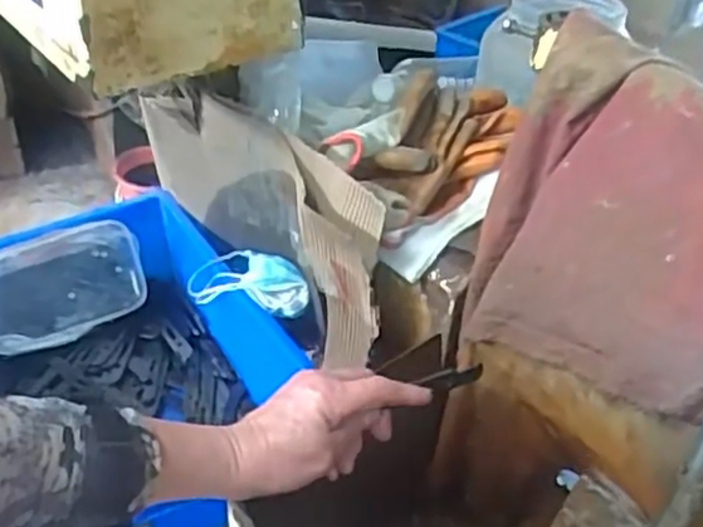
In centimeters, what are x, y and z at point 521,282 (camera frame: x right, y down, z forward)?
(12.5, 1.3, 59.2)

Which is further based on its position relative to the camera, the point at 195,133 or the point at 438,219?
the point at 195,133

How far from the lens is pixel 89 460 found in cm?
44.5

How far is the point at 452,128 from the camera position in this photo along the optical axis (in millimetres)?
781

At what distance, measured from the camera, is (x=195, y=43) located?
25.45 inches

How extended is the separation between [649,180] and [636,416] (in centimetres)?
16.0

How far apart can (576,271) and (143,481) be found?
1.030 ft

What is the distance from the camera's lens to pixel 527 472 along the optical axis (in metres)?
0.705

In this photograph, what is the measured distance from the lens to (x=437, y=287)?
709 millimetres

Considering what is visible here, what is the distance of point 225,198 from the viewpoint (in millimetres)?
879

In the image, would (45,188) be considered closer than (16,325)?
No

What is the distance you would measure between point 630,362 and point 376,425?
0.183m

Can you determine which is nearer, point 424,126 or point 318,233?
point 318,233

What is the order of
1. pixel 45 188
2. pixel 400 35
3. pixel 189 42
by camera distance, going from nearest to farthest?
pixel 189 42, pixel 400 35, pixel 45 188

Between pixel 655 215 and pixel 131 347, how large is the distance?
619mm

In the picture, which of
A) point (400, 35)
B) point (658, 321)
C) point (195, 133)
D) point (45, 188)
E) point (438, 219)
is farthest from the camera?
point (45, 188)

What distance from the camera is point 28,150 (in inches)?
88.94

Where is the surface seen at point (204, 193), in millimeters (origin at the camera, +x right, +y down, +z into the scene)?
(-163, -80, 907)

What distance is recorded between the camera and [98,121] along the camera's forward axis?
2.240 meters

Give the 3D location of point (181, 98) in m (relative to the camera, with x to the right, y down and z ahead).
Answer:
(-0.170, -0.167, 0.815)

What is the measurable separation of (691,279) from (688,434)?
9.8 centimetres

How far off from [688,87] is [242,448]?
393 mm

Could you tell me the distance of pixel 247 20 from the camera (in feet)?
2.229
